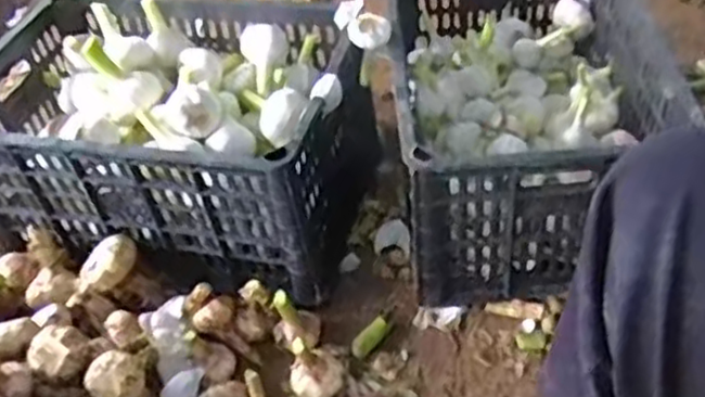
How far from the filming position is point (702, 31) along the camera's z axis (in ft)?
3.847

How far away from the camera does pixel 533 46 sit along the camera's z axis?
3.170ft

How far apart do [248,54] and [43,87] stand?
26.7 centimetres

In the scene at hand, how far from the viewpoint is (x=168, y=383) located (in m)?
0.795

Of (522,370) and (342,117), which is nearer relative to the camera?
(522,370)

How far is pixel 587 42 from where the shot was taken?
108.2 centimetres

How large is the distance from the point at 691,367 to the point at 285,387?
0.524 metres

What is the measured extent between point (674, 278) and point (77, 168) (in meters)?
0.634

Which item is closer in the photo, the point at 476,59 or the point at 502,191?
the point at 502,191

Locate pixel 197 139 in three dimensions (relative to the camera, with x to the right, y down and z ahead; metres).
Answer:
(-0.170, -0.066, 0.865)

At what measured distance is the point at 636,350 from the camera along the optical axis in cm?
40.7

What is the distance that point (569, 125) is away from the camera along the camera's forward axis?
87.6cm

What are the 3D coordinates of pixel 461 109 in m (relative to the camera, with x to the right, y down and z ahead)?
(0.134, -0.110, 0.941)

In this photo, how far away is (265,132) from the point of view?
0.891 metres

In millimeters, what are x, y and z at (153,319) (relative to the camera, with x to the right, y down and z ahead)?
(-213, 130, 852)

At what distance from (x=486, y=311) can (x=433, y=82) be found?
306 millimetres

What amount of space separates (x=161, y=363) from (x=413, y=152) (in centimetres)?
35.1

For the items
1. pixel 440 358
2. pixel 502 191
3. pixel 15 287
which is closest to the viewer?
pixel 502 191

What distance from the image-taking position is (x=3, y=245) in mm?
958

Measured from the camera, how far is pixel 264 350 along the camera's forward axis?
857 mm

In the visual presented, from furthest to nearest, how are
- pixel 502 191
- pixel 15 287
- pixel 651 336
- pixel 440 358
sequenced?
pixel 15 287
pixel 440 358
pixel 502 191
pixel 651 336

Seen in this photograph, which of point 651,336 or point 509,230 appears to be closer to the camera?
point 651,336

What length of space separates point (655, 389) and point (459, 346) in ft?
1.500
